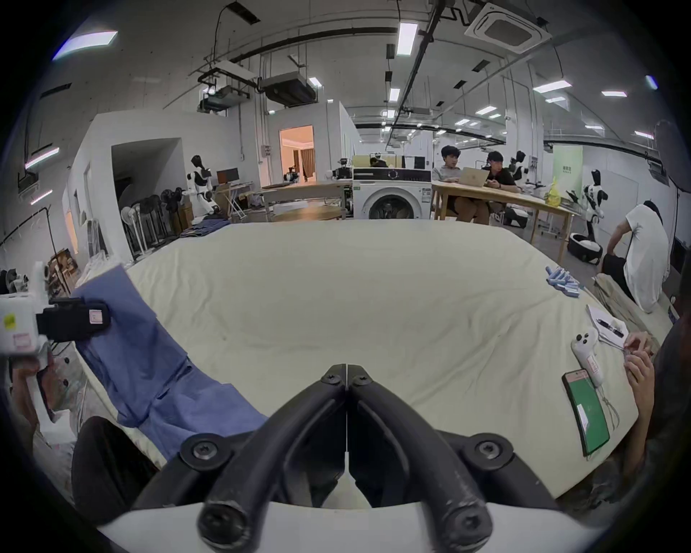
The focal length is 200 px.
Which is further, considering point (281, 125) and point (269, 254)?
point (281, 125)

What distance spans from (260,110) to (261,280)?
6.738 m

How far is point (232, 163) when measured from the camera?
480.8 centimetres

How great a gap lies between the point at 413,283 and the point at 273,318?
0.326m

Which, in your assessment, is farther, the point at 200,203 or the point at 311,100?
the point at 311,100

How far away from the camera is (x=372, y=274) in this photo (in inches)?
20.51

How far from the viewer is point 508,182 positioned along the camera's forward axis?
5.745ft

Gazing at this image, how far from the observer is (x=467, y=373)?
0.247 meters

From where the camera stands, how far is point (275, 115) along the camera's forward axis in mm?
4825

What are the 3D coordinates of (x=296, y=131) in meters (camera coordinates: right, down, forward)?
(-1.531, -4.528, 5.258)

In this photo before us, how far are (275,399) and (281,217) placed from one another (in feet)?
6.173

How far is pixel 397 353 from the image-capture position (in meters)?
0.297

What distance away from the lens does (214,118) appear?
12.146 feet

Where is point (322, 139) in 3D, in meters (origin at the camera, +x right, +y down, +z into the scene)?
(-0.688, -4.107, 5.209)

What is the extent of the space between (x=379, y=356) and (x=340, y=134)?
21.332 ft

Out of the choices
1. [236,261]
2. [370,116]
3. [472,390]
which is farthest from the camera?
[370,116]

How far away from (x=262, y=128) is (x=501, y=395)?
278.82 inches

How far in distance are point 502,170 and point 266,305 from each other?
111.22 inches

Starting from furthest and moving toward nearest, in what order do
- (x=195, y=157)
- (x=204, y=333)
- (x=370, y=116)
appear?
(x=370, y=116)
(x=195, y=157)
(x=204, y=333)

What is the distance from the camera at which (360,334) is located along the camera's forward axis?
0.339m

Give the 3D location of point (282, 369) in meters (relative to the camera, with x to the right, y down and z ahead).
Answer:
(-0.094, 0.138, 0.274)

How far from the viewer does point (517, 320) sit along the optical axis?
32.3 cm

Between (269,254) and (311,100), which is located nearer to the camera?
(269,254)
